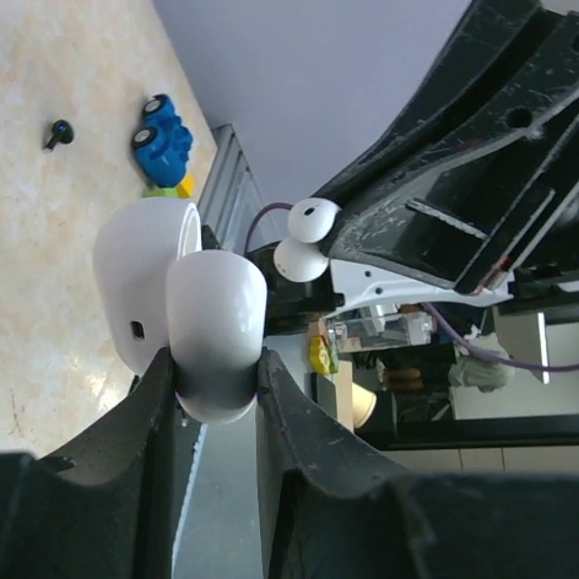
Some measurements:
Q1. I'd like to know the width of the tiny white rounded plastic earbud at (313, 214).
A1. 0.013 meters.

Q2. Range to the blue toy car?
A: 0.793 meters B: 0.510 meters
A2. B

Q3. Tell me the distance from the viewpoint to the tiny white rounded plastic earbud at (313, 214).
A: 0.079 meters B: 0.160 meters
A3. B

